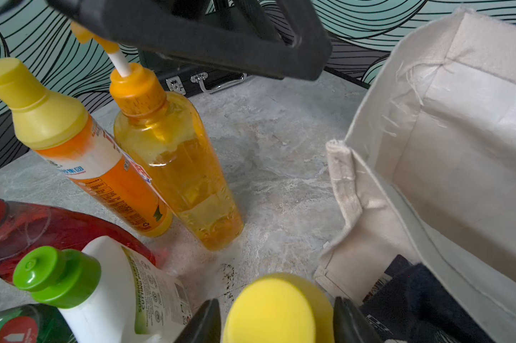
To tow the big amber pump bottle near (x=159, y=131) further from the centre of the photo, which side of it should the rope be tied to, right or left?
Left
If the wrist camera were rolled a full turn about its viewing axis before the shot, which side of the big amber pump bottle near (x=159, y=131) would the yellow-capped bottle near (x=55, y=127) appear on, left or right?
Left
If the camera pans steadily, which direction, right or left, keeps the yellow-capped bottle near (x=55, y=127) in view the longest?
Left
